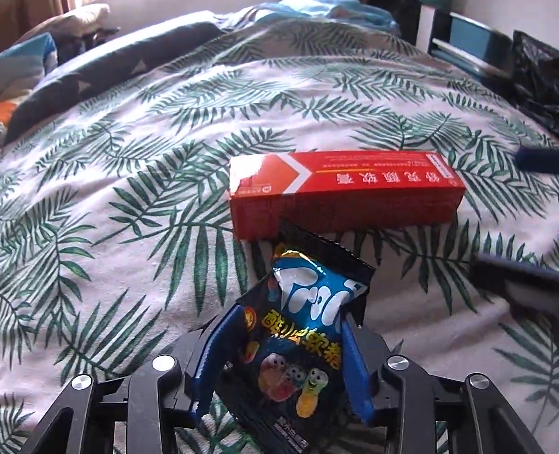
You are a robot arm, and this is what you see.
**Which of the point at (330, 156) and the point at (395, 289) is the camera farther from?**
the point at (330, 156)

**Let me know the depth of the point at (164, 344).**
122 mm

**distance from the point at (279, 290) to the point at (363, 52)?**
497 mm

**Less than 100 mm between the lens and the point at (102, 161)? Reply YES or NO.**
NO

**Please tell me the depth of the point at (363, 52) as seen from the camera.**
434 mm

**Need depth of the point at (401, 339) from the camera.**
116 mm

